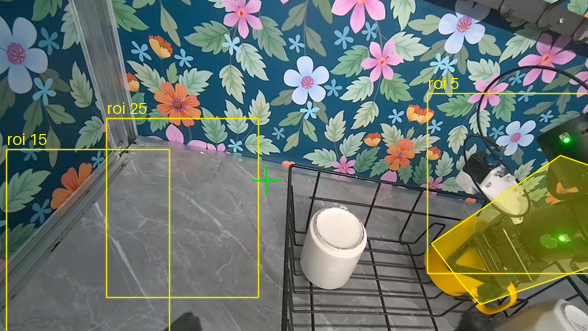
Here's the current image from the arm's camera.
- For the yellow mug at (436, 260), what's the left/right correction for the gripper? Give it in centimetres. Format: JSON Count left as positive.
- {"left_cm": -15.5}
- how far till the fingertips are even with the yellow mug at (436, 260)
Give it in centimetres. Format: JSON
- {"estimate_cm": 23.3}
